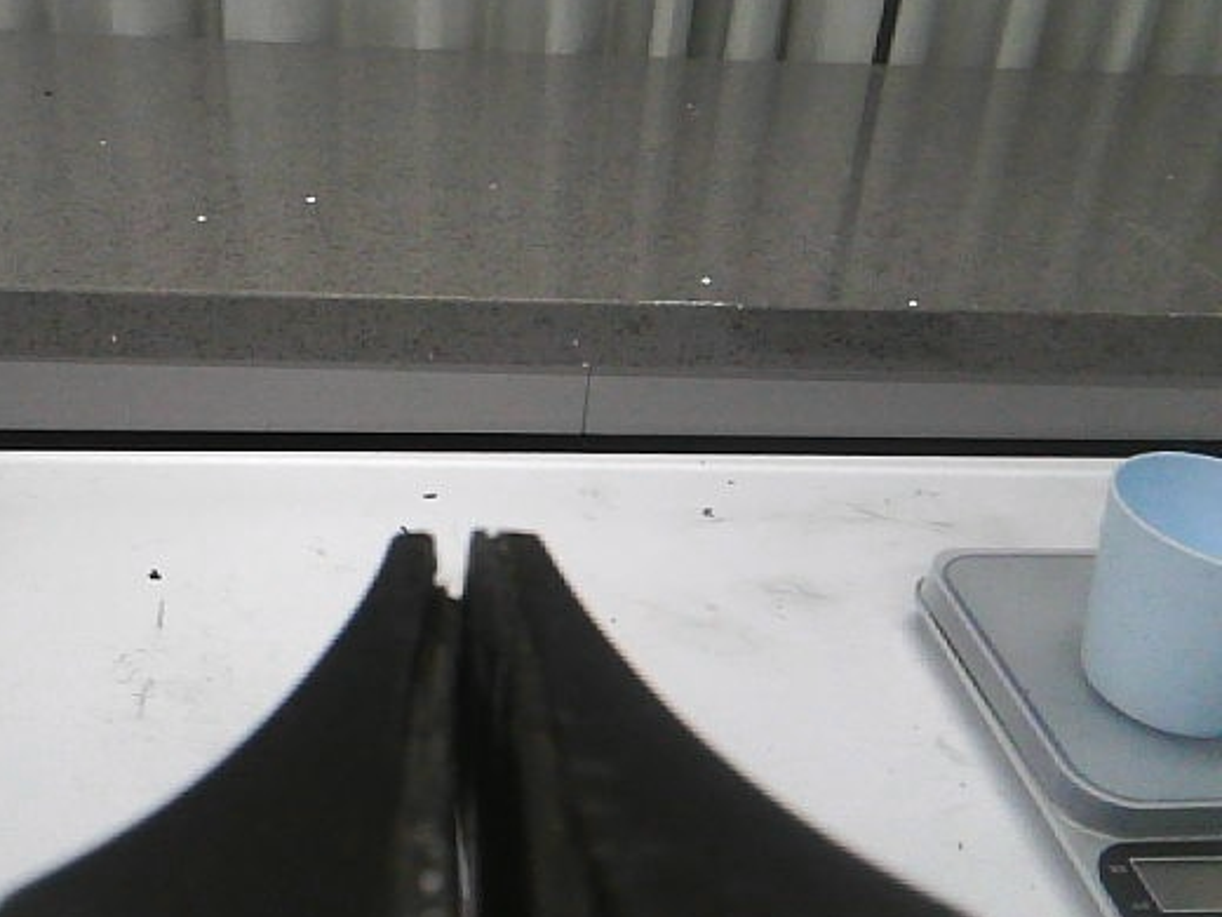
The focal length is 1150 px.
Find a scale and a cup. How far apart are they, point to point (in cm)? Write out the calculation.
Scale: pixel (1124, 791), depth: about 39.8 cm
Cup: pixel (1152, 640), depth: about 40.8 cm
Gap in the image plane: about 5.1 cm
Depth gap = 40.8 - 39.8 = 1.0 cm
Straight-line distance = sqrt(gap in the image plane^2 + depth gap^2) = sqrt(5.1^2 + 1.0^2) = 5.2 cm
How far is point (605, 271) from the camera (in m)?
0.654
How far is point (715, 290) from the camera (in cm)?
63.5
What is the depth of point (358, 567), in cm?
55.3
